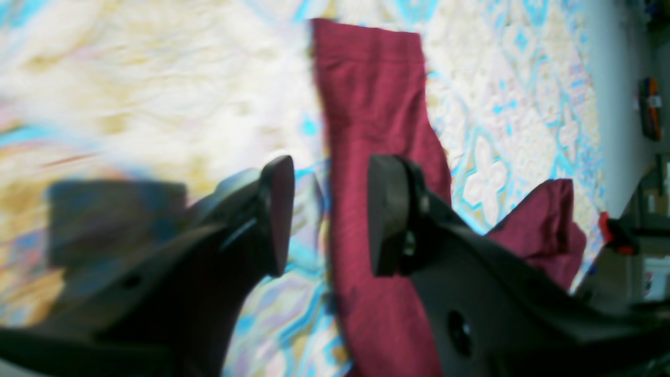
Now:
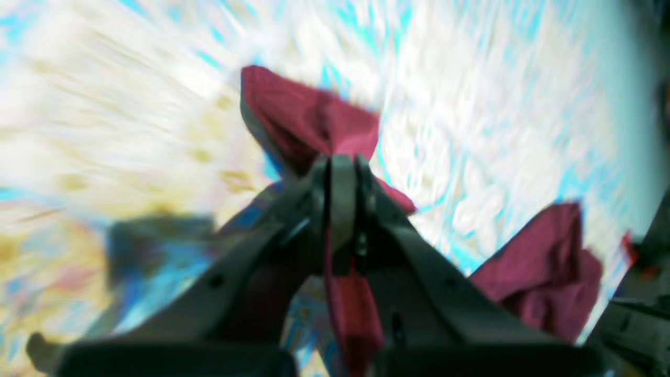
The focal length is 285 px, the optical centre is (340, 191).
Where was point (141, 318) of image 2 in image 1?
hidden
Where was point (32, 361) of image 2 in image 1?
hidden
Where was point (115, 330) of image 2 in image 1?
hidden
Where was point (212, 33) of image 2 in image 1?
out of view
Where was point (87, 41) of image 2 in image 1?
out of view
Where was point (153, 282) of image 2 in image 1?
hidden
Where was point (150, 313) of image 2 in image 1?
hidden
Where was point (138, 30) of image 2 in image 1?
out of view
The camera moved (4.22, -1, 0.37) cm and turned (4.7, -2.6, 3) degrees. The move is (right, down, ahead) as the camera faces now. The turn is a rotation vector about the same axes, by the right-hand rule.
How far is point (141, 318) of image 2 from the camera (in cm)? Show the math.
Same point in image 1: hidden, so can't triangulate
Estimated depth ≈ 12.9 cm
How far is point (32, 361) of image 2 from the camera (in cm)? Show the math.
Same point in image 1: hidden, so can't triangulate
Estimated depth ≈ 10.9 cm
